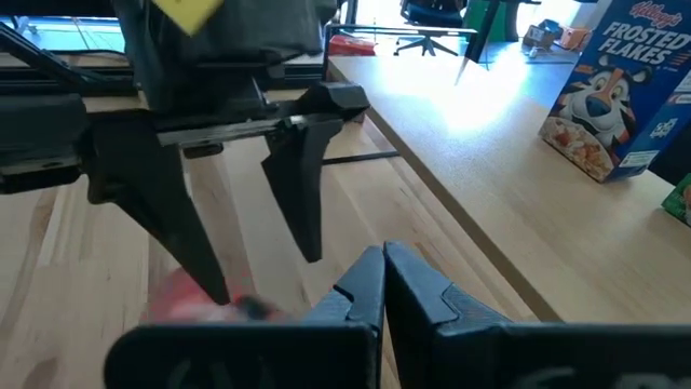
Operator: which is nearer, pixel 422,246 or pixel 446,126
Robot: Pixel 446,126
Operator: What is the true 3D distance from pixel 617,227 to pixel 633,119?
Robot: Approx. 76 mm
Operator: Compared to pixel 499,210, how much farther from the lens is pixel 569,26?
Robot: Approx. 3546 mm
Operator: Along the viewing direction, how far away is pixel 617,227?
Robot: Approx. 229 mm
Operator: Depth-wise, which is further back, pixel 58,226 or pixel 633,119?
Robot: Pixel 58,226
Operator: Pixel 499,210 to pixel 446,126, how far?
Robot: Approx. 106 mm
